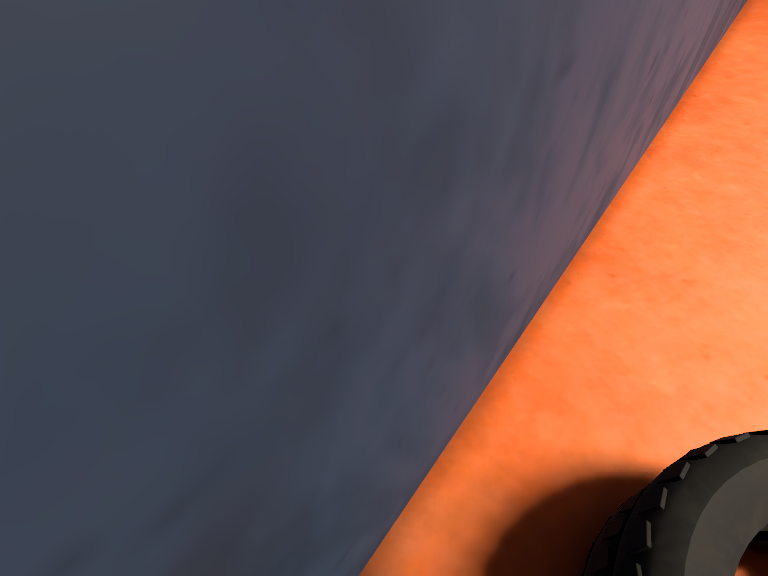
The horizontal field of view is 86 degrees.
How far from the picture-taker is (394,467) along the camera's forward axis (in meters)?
0.38

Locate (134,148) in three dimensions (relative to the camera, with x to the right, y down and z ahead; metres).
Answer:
(-0.054, -0.030, 0.090)

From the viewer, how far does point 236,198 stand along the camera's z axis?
0.381 feet

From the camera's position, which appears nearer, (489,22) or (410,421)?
(489,22)

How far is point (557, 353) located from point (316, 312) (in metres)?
0.54

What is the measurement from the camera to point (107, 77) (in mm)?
80

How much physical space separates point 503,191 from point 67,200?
26.2 centimetres

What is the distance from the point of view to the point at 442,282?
273 millimetres

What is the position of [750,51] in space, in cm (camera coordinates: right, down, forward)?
(117.2, -75.7, 131.5)

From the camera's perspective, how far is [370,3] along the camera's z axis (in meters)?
0.12

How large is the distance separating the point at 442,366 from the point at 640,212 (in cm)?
69.0

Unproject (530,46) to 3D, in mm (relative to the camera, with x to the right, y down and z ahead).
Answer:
(81, -133, 227)

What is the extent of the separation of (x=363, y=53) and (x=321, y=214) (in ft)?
0.18

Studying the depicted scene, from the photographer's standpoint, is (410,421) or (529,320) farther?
(529,320)

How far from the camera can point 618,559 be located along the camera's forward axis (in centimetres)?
32.4

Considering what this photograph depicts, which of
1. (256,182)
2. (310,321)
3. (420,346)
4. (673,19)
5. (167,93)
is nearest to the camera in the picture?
(167,93)

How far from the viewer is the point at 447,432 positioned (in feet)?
1.65

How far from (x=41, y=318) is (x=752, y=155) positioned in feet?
4.17

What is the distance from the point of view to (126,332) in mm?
107

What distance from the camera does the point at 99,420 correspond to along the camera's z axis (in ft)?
0.36

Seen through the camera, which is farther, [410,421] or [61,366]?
[410,421]

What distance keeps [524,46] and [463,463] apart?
46.3 centimetres

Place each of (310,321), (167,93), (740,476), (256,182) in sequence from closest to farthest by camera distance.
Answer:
(167,93)
(256,182)
(310,321)
(740,476)
